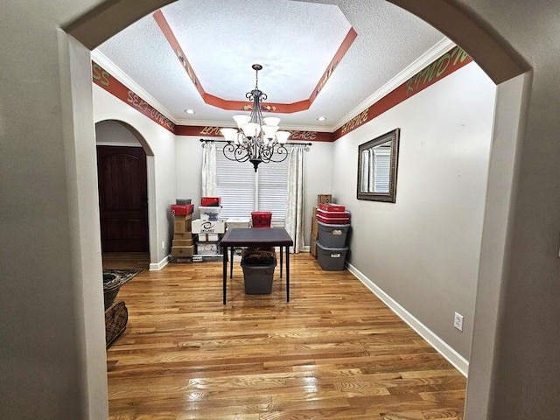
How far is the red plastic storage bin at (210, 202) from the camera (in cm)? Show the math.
Endpoints: (200, 202), (221, 202)
True size ≈ 37.3 cm
Apparent size = 221 − 200 = 21 px
Focal length ≈ 240 px
Depth = focal length × true size ÷ apparent size = 240 × 37.3 ÷ 21 = 426.3 cm
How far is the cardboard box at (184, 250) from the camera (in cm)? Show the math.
Endpoints: (171, 252), (194, 251)
True size ≈ 39.7 cm
Apparent size = √((194 − 171)² + (252 − 251)²) = 23 px
Depth = focal length × true size ÷ apparent size = 240 × 39.7 ÷ 23 = 414.3 cm
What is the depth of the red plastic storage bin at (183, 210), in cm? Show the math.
Endpoints: (171, 210), (193, 210)
True size ≈ 37.8 cm
Apparent size = 193 − 171 = 22 px
Depth = focal length × true size ÷ apparent size = 240 × 37.8 ÷ 22 = 412.4 cm
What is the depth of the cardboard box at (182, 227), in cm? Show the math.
Endpoints: (173, 226), (191, 226)
True size ≈ 30.4 cm
Apparent size = 191 − 173 = 18 px
Depth = focal length × true size ÷ apparent size = 240 × 30.4 ÷ 18 = 405.3 cm
